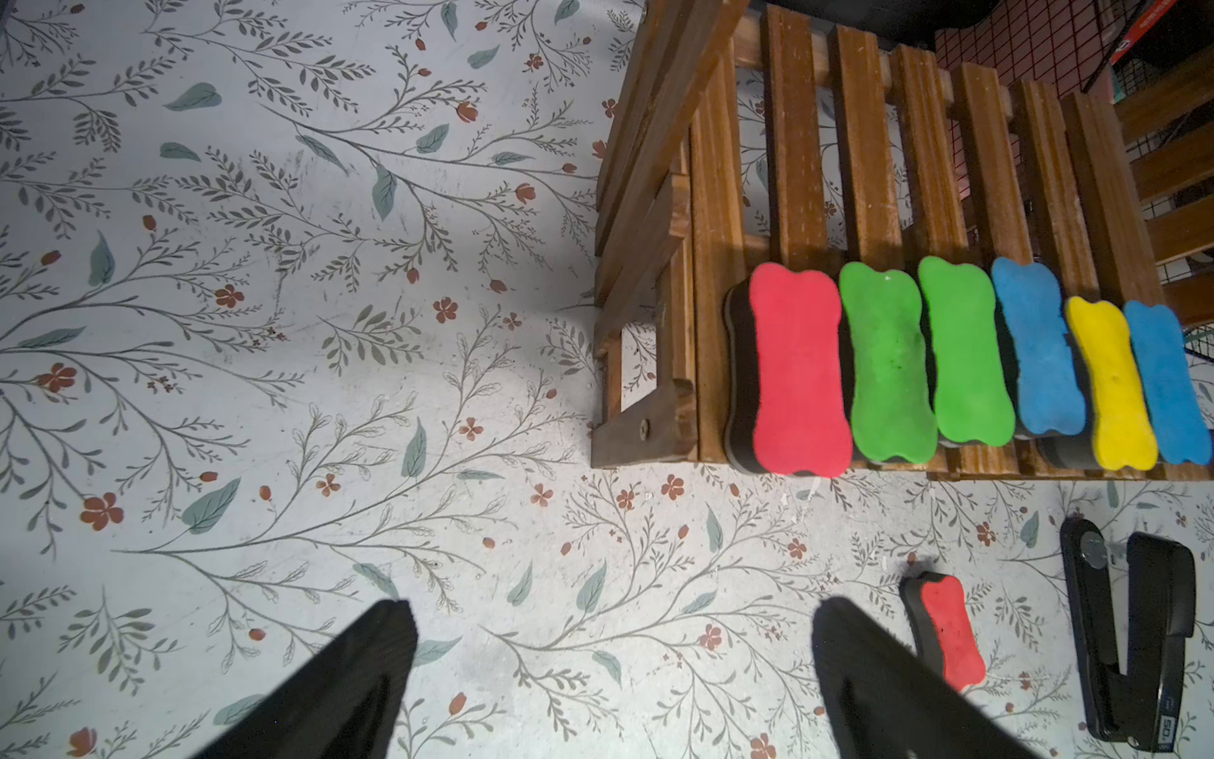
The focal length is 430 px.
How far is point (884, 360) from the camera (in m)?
0.154
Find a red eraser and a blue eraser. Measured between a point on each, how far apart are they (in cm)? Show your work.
Red eraser: at (933, 594), depth ≈ 30.7 cm
Blue eraser: at (1051, 407), depth ≈ 16.9 cm
Gap across the image ≈ 14.7 cm
Depth gap = 30.7 - 16.9 = 13.8 cm
Distance = sqrt(gap across the image^2 + depth gap^2) = sqrt(14.7^2 + 13.8^2) = 20.2 cm
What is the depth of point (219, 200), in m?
0.275
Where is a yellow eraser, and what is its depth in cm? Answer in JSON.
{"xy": [1110, 349], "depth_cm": 18.0}
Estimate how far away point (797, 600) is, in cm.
30.4
